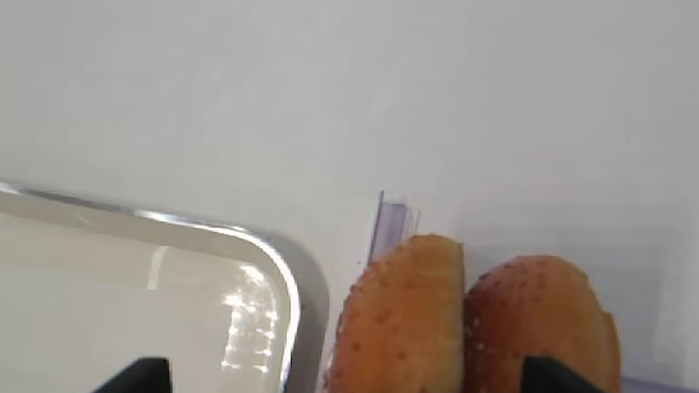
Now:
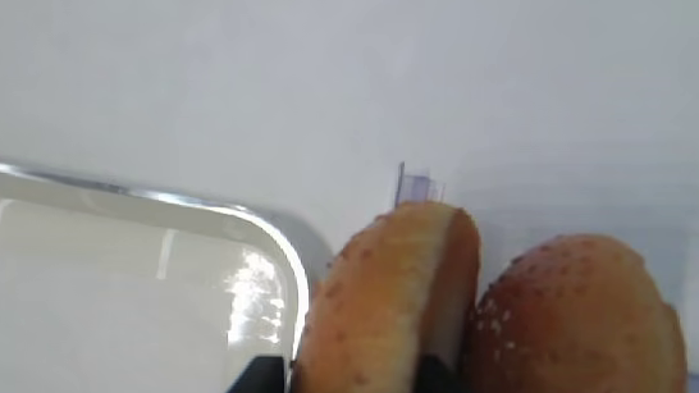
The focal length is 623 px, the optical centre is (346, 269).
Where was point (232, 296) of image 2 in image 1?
[229, 308]
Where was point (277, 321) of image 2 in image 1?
[270, 334]
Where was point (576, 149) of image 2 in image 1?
[537, 181]
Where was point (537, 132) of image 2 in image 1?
[502, 166]
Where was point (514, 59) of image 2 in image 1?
[482, 102]
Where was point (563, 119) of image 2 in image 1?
[526, 155]
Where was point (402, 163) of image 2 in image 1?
[382, 192]
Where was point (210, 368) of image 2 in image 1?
[204, 375]
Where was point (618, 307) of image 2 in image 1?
[567, 314]
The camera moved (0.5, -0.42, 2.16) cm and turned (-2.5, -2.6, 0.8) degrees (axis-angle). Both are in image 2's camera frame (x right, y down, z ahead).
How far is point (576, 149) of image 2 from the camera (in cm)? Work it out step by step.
Same point in image 1: (537, 181)
Lens distortion: small
Corrected for the turn = (537, 181) rotated by (2.5, 2.6, -0.8) degrees = (568, 149)
Shift in x = 568 - 576 = -8 px, too small to triangulate
Estimated depth ≈ 20.9 cm
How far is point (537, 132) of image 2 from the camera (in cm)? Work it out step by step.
Same point in image 1: (502, 166)
Lens distortion: small
Corrected for the turn = (502, 166) rotated by (2.5, 2.6, -0.8) degrees = (532, 134)
Shift in x = 532 - 537 = -5 px, too small to triangulate
Estimated depth ≈ 21.1 cm
